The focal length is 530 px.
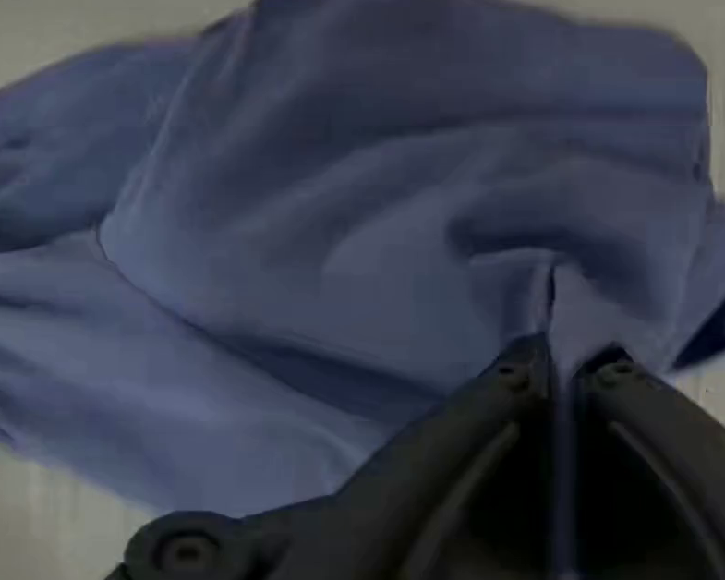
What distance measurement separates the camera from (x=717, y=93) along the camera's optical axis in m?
0.14

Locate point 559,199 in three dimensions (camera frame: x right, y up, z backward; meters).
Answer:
(0.055, 0.024, -0.138)

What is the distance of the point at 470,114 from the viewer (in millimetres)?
160

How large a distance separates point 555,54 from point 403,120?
0.185 ft

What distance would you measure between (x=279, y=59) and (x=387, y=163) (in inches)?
2.55

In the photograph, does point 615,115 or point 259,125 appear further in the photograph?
point 259,125

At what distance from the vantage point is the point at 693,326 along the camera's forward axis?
12.6 centimetres

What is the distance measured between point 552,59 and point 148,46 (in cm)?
19.4

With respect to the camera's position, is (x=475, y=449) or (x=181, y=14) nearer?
(x=475, y=449)

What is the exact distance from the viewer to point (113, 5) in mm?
273

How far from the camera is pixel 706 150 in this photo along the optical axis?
13.7 cm

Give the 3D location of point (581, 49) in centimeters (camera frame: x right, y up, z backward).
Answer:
(7.0, 7.9, -14.9)

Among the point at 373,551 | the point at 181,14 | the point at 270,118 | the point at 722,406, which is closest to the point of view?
the point at 373,551

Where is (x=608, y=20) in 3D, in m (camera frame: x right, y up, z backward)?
(0.085, 0.095, -0.154)

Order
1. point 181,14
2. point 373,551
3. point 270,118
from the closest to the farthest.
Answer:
point 373,551
point 270,118
point 181,14

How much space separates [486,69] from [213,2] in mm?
155

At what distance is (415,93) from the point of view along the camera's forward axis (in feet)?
0.55

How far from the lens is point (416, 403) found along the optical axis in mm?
163

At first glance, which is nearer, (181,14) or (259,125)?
(259,125)

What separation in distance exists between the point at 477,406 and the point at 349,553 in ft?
0.12

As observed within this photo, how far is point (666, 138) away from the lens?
0.452 ft

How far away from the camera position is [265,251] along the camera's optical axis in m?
0.18

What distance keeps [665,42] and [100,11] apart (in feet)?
1.03
